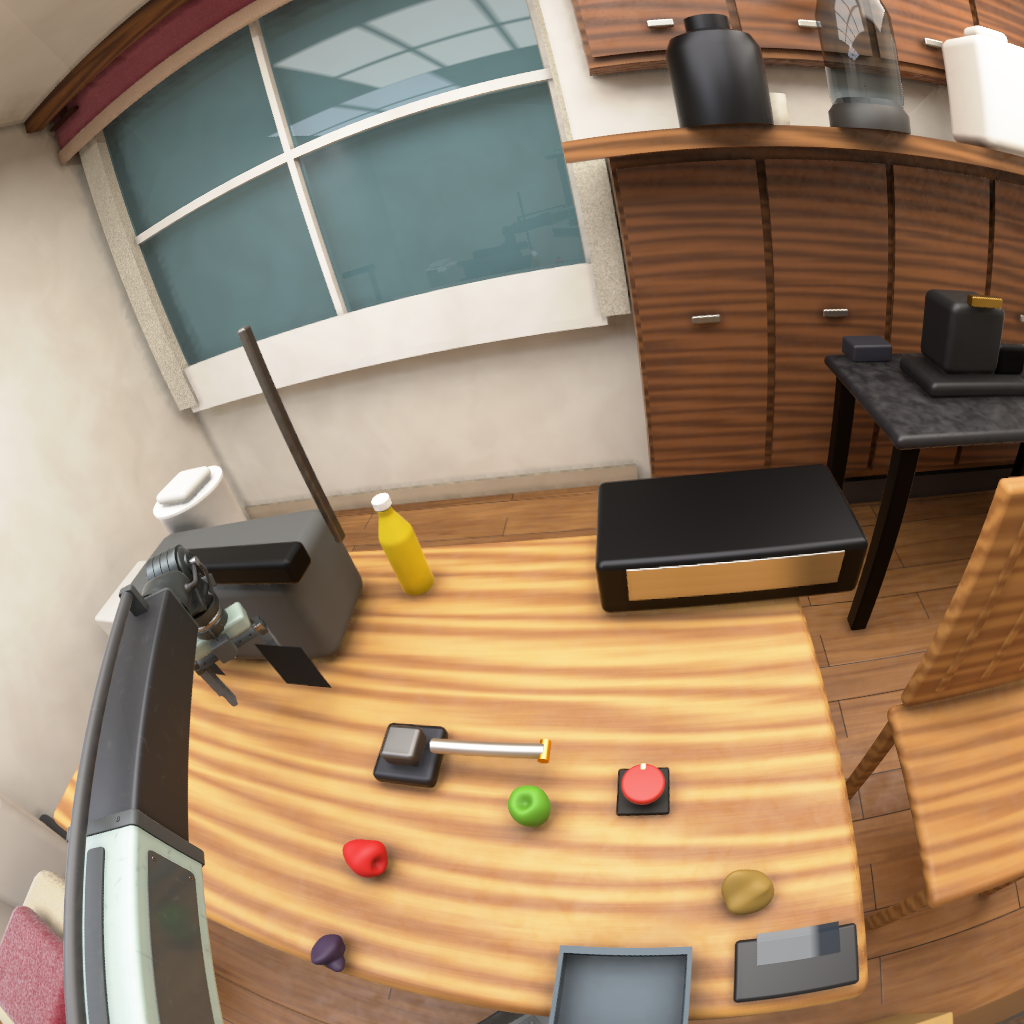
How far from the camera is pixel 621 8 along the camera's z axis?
965mm

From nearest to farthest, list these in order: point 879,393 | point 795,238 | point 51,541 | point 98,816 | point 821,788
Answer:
point 98,816
point 821,788
point 879,393
point 795,238
point 51,541

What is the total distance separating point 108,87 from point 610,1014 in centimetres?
313.9

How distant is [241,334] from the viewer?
0.608m

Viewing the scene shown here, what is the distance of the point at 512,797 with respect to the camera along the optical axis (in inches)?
23.23

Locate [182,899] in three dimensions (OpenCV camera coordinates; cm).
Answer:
(-26.2, 30.8, 27.1)

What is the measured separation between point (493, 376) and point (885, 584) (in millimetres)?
1790

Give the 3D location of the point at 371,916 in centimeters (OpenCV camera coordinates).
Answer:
(-18.5, 53.1, 52.0)

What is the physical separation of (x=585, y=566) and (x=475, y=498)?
162.8 cm

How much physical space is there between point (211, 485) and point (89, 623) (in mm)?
1486

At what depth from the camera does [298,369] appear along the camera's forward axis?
2111 millimetres

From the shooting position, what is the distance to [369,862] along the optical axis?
54.6 centimetres

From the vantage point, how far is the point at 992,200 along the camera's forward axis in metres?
1.013

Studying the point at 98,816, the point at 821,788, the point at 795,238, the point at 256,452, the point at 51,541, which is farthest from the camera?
the point at 256,452

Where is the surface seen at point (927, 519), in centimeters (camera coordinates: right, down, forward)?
(176.0, 3.2, 170.8)

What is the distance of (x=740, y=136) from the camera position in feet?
3.301

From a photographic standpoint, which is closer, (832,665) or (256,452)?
(832,665)

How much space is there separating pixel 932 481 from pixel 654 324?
1469 millimetres

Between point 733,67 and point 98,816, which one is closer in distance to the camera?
point 98,816

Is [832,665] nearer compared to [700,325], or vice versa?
[832,665]

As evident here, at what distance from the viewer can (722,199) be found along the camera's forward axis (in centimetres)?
129.4

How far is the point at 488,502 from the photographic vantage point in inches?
98.83

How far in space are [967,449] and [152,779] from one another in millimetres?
2624
